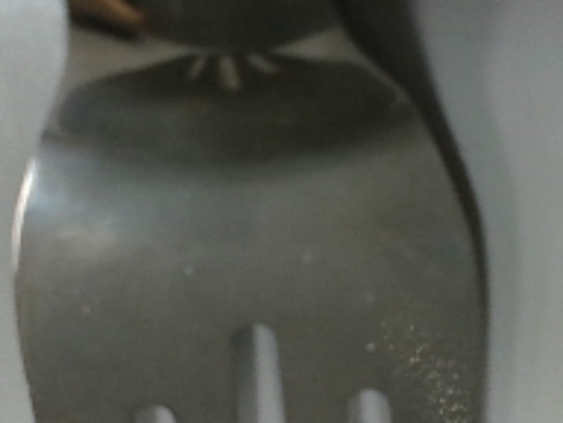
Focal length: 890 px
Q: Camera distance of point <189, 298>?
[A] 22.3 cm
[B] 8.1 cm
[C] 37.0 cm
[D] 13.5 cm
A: B
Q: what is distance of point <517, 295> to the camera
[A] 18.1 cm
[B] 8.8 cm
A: B
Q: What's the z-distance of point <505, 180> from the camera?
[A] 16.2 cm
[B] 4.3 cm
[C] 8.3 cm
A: C
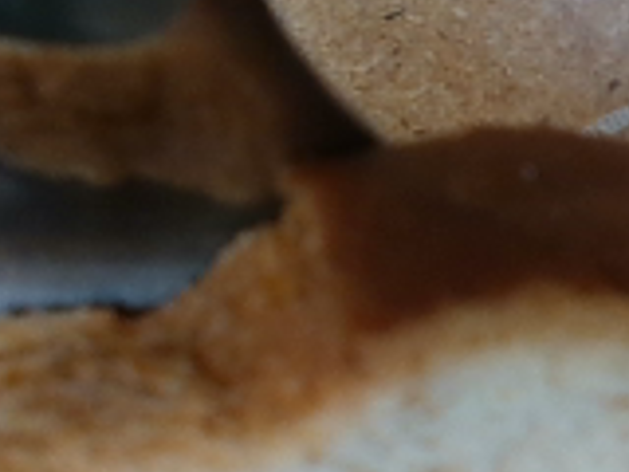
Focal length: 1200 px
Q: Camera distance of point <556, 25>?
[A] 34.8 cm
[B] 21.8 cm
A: B
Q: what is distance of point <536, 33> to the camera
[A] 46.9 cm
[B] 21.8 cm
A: B
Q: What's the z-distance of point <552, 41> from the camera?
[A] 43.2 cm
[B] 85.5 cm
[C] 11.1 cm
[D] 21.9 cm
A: D
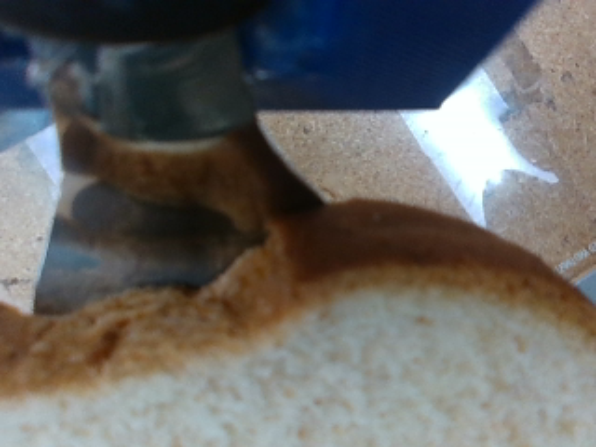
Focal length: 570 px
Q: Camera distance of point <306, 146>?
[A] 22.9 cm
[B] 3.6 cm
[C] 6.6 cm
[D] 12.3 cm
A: A
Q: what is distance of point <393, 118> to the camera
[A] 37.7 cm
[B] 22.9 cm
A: B
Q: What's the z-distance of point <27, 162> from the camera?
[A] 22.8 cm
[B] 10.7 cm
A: A
